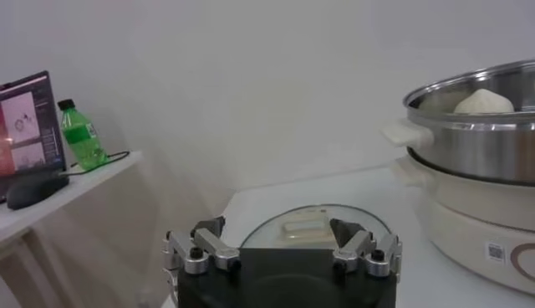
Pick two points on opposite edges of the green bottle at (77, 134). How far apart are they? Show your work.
Actual span ~ 6.4 cm
Endpoints: (66, 140), (92, 127)
Span in the image = sqrt((92 - 66)**2 + (140 - 127)**2) = 29 px
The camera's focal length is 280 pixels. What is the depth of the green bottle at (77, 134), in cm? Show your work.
Depth = focal length * actual span / span in the image = 280 * 6.4 / 29 = 61.8 cm
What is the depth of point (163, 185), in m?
0.893
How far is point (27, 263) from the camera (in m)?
1.142
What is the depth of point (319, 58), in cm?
65.4
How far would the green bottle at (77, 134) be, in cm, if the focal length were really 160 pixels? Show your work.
Depth = focal length * actual span / span in the image = 160 * 6.4 / 29 = 35.3 cm
